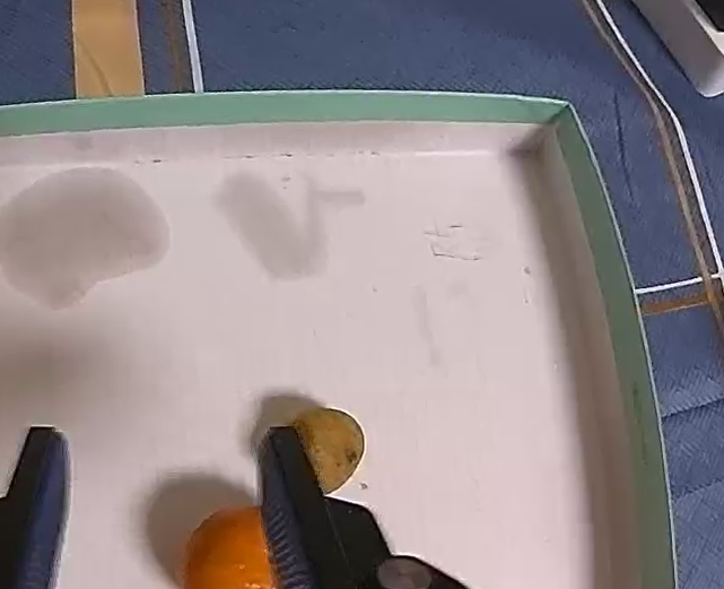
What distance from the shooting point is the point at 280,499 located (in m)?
0.099

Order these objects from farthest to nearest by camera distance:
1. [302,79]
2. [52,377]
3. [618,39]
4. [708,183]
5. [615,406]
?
[618,39] > [708,183] > [302,79] > [615,406] > [52,377]

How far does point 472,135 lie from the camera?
0.246 meters

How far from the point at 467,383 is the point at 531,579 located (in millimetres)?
66

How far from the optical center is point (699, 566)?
216 mm

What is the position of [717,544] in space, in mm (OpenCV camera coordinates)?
(137, 88, 220)

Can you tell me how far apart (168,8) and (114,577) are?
20.9cm

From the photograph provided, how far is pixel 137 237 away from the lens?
8.54 inches

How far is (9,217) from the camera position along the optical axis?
21.0cm

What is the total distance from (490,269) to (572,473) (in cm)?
7.4

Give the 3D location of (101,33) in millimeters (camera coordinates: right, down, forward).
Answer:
(-97, -102, 241)

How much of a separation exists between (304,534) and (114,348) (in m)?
0.134

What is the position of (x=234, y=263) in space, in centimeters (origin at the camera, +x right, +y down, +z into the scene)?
(-4.1, -1.0, 22.0)

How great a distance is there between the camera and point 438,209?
0.796 feet

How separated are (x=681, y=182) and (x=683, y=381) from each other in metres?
0.084

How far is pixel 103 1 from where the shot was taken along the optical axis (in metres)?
0.246

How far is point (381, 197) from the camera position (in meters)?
0.240

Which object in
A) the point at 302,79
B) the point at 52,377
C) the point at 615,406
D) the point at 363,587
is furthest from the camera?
the point at 302,79

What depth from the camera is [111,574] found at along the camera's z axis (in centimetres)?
17.8

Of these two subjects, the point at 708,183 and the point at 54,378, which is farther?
the point at 708,183

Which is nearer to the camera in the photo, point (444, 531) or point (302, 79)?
point (444, 531)

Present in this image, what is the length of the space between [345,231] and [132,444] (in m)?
0.098

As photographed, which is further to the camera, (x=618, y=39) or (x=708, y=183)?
(x=618, y=39)
